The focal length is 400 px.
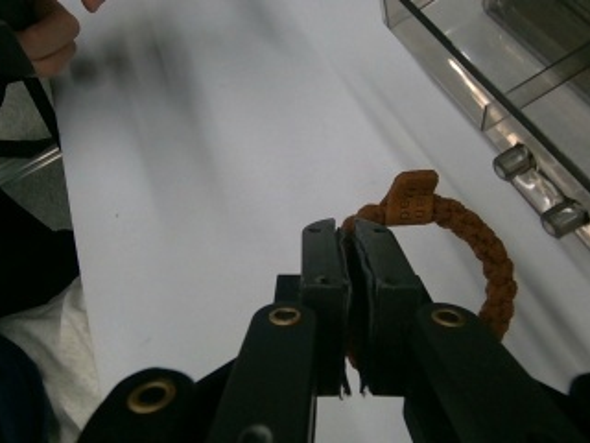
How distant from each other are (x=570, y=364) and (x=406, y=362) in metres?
0.121

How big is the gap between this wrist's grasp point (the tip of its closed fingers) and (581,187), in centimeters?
7.7

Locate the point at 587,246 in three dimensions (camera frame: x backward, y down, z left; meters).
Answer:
(-0.165, 0.010, -0.123)

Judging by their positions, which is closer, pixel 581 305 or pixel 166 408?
pixel 166 408

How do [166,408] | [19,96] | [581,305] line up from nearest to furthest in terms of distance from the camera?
[166,408]
[581,305]
[19,96]

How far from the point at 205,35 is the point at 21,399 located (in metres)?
0.308

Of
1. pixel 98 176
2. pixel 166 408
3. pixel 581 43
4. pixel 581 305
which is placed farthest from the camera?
pixel 98 176

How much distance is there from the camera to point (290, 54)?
0.252 metres

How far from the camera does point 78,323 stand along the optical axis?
0.336 meters

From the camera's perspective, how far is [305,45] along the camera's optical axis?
0.252 meters

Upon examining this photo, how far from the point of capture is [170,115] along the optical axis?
0.262m

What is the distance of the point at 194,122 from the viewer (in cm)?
25.4

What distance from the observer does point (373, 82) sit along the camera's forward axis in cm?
22.8

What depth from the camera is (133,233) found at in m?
0.236

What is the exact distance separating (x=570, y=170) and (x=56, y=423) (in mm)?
384

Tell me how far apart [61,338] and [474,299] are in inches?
13.02

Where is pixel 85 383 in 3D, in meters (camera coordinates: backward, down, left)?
(-0.327, 0.132, 0.171)

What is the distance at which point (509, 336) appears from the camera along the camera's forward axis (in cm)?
16.1

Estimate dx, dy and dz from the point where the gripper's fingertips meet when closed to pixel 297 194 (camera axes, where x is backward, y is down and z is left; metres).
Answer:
(-0.102, -0.023, 0.009)

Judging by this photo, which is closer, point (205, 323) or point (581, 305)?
point (581, 305)

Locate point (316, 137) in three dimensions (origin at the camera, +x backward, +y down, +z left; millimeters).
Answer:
(-224, -47, -12)

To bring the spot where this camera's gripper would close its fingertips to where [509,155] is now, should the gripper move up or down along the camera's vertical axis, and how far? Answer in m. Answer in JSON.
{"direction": "up", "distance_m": 0.032}

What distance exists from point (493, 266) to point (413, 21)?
120mm

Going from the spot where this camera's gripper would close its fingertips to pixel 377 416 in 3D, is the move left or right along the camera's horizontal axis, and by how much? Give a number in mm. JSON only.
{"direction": "right", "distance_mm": 23}

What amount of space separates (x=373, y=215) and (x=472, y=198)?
0.112 metres

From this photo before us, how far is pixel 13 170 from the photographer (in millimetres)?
1296

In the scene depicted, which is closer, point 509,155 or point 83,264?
point 509,155
